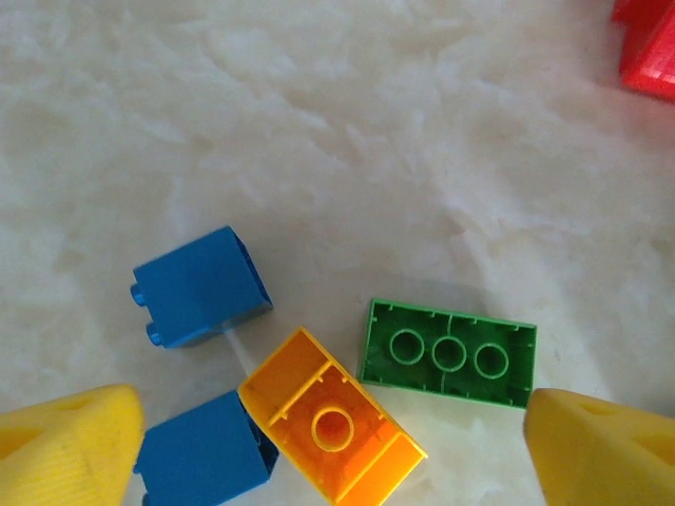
Input: With pixel x growing to the right, is the x of the hollow yellow-orange plastic brick at pixel 310,406 minus the x of the blue brick at pixel 197,290 negative or positive?
Output: positive
Input: Would moving the blue brick at pixel 197,290 leftward in the camera view bring it horizontally closer to the green brick at pixel 450,353?
Output: no
Input: Which edge of the photo, left or right, is the green brick at pixel 450,353 farther from?
Output: left
Input: If the items were listed from top to bottom as they appear in the image, would the hollow yellow-orange plastic brick at pixel 310,406 come after the blue brick at pixel 197,290?
Output: yes
